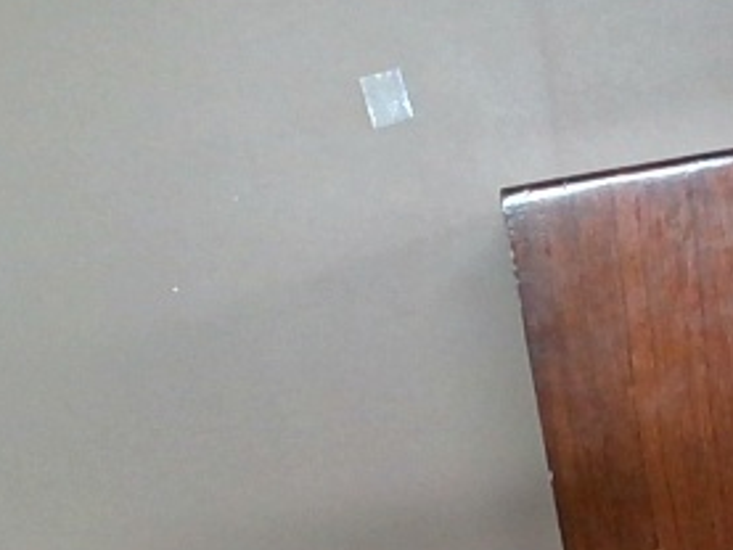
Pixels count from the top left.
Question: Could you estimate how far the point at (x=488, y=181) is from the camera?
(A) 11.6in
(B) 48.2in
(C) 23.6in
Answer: C

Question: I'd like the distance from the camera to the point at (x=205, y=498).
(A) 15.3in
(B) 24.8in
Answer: B

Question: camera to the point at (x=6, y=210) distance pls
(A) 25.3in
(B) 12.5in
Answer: A

